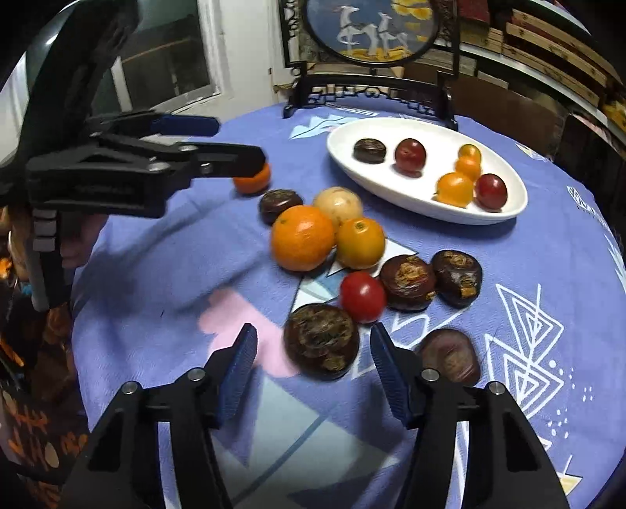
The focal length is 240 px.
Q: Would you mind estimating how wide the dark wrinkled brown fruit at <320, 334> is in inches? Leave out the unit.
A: 1.6
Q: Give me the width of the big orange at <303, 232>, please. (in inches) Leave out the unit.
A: 1.7
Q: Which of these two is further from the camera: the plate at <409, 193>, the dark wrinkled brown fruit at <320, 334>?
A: plate
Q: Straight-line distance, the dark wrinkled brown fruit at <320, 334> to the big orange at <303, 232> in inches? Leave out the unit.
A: 2.6
